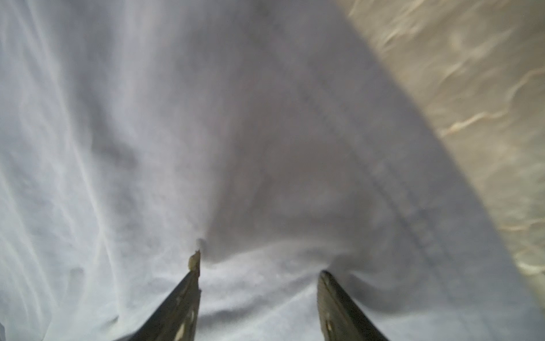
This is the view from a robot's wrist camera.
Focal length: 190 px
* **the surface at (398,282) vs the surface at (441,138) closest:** The surface at (441,138)
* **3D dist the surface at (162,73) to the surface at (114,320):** 19.0cm
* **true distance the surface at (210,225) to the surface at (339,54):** 9.1cm
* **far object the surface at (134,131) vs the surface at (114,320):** The surface at (114,320)
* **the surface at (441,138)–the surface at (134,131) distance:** 12.2cm
